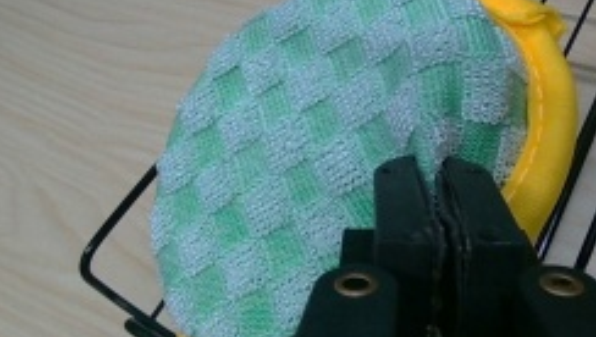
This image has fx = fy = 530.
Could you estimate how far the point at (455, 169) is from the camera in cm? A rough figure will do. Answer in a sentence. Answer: The camera sees the point at (455, 169) at a depth of 9 centimeters.
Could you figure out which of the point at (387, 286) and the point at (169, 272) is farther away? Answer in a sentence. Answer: Of the point at (387, 286) and the point at (169, 272), the one farther from the camera is the point at (169, 272).
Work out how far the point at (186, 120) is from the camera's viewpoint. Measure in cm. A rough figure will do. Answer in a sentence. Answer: The point at (186, 120) lies at roughly 14 centimeters from the camera.
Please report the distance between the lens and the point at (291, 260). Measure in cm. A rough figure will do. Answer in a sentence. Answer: The distance from the camera to the point at (291, 260) is 11 centimeters.
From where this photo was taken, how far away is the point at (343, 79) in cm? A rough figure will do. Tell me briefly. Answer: The point at (343, 79) is at a depth of 12 centimeters.
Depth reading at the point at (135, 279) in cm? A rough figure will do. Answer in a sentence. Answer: From the viewpoint of this photo, the point at (135, 279) is 25 centimeters away.
